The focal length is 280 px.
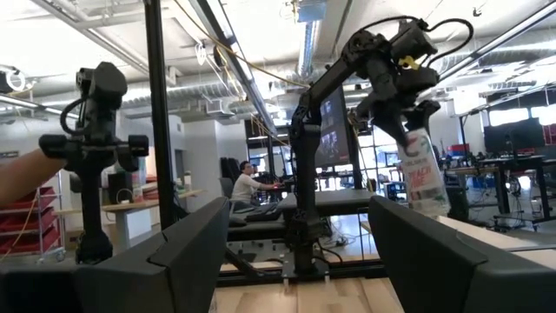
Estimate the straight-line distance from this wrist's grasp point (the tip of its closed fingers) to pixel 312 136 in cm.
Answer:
61.1

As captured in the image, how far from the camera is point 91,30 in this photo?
3.146 m

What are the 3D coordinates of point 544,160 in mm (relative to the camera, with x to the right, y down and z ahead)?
(3805, 34, 3951)

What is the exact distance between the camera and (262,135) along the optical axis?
563.3cm

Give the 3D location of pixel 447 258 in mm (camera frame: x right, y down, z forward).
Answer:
(40, 23, 65)

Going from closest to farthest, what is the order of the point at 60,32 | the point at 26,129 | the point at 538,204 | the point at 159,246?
the point at 159,246 → the point at 60,32 → the point at 538,204 → the point at 26,129

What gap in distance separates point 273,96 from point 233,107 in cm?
92.5

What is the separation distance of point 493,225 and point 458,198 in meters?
0.568

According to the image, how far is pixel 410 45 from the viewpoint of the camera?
522mm

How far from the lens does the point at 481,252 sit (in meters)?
0.063

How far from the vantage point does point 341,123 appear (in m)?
1.165

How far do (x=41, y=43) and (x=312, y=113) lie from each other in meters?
4.108

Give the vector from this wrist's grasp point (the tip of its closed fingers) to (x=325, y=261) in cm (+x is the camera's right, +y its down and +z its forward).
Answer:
(12.7, 26.1, 65.5)

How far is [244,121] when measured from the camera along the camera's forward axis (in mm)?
5736

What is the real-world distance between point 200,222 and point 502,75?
21.862ft

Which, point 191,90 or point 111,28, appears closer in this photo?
point 111,28

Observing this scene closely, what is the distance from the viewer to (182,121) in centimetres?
575.1

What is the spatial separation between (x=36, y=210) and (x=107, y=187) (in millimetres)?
1600

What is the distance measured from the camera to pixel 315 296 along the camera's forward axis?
2.070ft

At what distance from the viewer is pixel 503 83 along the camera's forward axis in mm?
5132

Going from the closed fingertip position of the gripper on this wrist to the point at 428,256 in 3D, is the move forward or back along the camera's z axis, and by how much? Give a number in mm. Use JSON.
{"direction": "back", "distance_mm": 38}

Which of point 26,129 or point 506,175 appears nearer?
point 506,175

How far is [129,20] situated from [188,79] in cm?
184.9

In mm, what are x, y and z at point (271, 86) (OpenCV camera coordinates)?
(-58, -1308, 5176)

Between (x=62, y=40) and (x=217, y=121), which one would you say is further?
(x=217, y=121)

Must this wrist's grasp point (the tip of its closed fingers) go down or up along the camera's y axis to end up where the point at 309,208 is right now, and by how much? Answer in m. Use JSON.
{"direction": "down", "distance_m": 0.110}

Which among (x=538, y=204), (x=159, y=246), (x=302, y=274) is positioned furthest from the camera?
(x=538, y=204)
